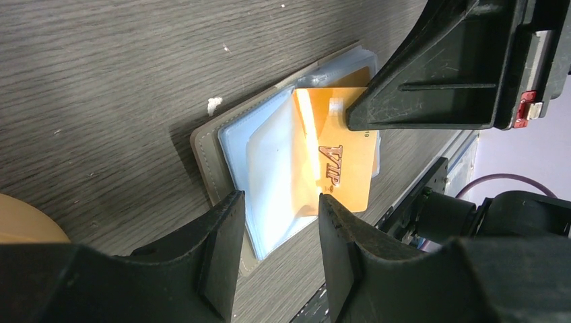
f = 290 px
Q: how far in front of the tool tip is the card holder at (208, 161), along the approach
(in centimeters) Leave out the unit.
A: 1.1
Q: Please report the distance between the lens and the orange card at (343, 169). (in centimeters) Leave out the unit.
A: 19.3
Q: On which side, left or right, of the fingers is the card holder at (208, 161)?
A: left
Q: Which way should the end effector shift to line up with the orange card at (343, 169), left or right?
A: right
